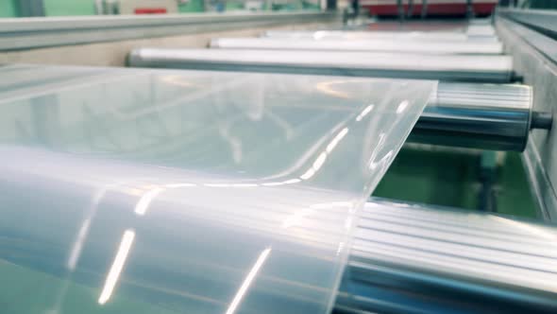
**Question:** How long is the metal roller at pixel (332,62) in reality? Measure in m. No need to be exact. Return JSON.
**Answer:** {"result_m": 1.2}

